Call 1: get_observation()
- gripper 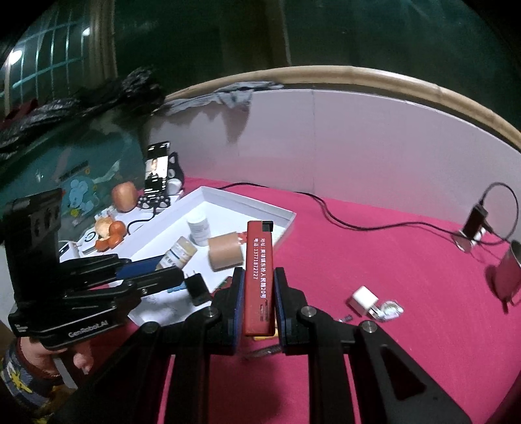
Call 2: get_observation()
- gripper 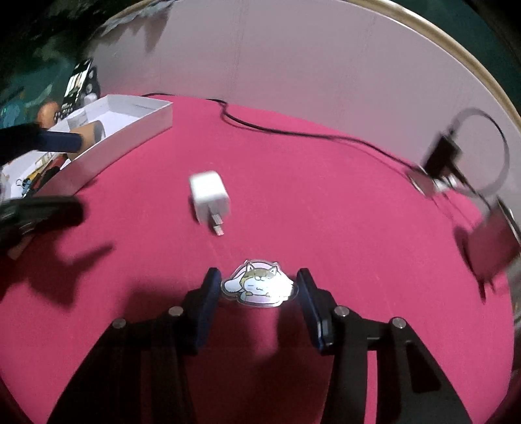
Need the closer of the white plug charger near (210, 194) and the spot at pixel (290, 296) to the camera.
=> The spot at pixel (290, 296)
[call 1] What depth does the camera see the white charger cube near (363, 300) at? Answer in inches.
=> Roughly 8.3 in
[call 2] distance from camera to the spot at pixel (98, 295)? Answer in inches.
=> Roughly 4.0 in
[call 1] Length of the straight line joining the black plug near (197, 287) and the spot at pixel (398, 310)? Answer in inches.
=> Roughly 11.1 in
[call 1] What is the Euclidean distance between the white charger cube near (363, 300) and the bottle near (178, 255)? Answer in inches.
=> Roughly 8.6 in
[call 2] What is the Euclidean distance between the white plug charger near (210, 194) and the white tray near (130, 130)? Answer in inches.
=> Roughly 6.4 in
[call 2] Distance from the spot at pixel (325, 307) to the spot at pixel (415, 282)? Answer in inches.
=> Roughly 4.9 in
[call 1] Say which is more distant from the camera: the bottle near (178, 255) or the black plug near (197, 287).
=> The black plug
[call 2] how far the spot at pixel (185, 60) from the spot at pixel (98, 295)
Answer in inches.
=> Roughly 16.9 in
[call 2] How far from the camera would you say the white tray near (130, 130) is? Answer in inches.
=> Roughly 7.5 in
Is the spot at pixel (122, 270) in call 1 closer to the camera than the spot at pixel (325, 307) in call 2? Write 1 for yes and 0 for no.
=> 0
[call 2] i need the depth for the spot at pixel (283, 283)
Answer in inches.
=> Roughly 4.3 in
